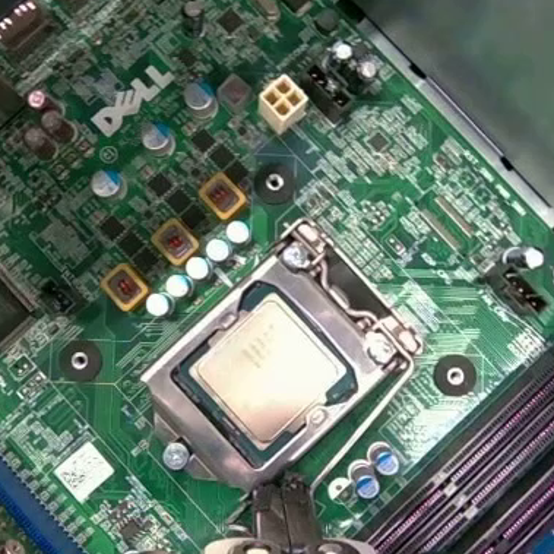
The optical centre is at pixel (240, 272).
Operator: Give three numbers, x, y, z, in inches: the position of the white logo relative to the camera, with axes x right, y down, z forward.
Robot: (-1.5, -1.8, 6.7)
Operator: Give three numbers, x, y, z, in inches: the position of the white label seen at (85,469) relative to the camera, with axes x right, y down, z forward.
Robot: (-1.7, 2.2, 6.4)
